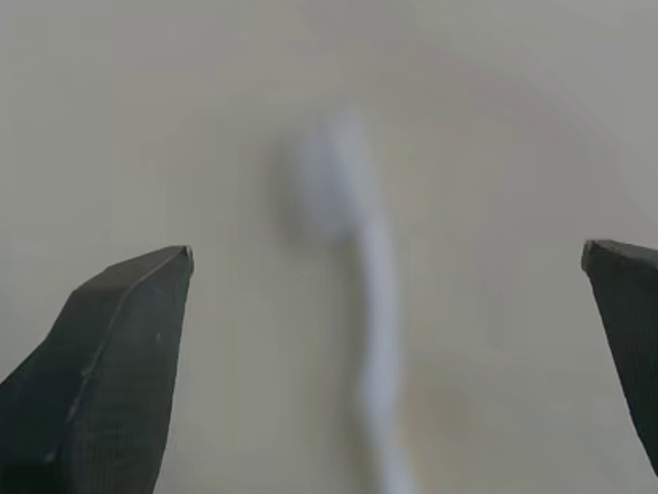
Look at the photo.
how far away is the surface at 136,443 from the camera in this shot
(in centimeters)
About 7.3 centimeters

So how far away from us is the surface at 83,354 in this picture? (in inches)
About 2.5 inches

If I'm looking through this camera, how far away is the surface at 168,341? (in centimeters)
About 8.8 centimeters

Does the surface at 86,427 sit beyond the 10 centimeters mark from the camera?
No

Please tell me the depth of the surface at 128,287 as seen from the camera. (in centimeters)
About 7.5 centimeters

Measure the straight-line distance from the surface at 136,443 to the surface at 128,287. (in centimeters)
About 1.8 centimeters

